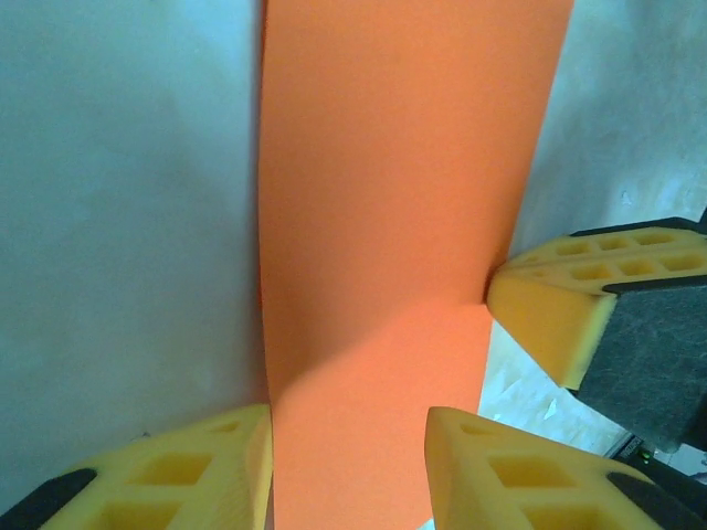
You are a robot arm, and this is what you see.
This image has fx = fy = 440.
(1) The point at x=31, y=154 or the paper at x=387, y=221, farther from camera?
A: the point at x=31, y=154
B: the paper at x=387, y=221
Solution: B
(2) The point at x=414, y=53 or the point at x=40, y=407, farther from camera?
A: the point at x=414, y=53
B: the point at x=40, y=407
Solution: A
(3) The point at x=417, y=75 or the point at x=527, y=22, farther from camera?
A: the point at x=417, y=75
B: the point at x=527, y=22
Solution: B
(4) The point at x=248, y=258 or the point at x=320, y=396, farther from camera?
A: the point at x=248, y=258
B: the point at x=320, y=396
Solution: B
